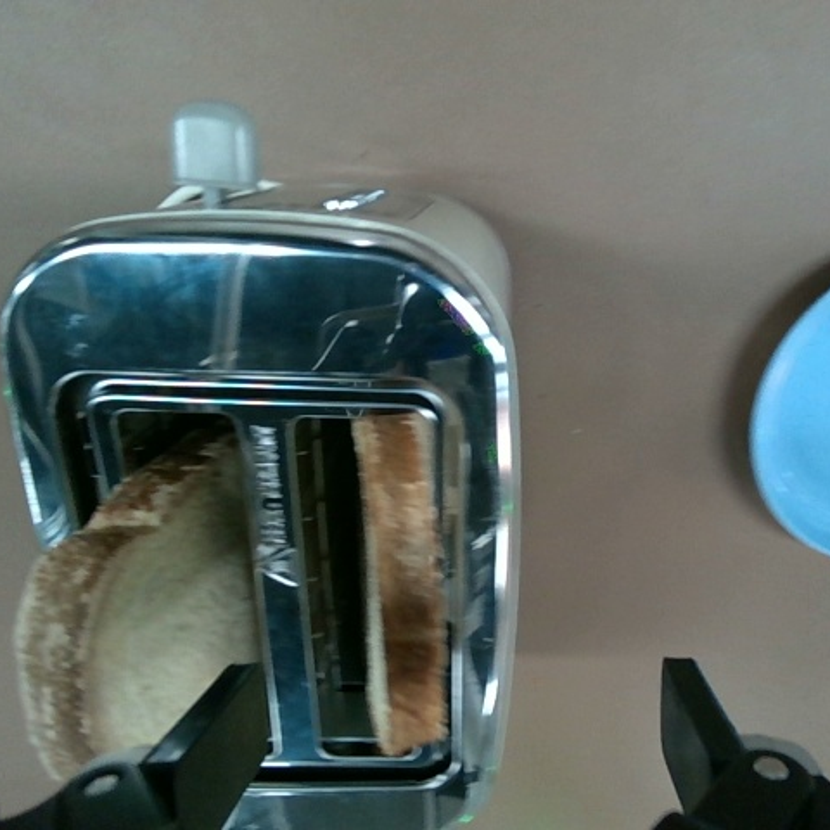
For reaching the toaster, does the slice go up or down in the picture?
(1) up (2) down
-> 1
Does the slice come in narrower than 0.96 centimetres?
(1) No (2) Yes
-> 1
Horizontally speaking, does the toaster need to move left or right to be in the middle of the image?
(1) right (2) left
-> 1
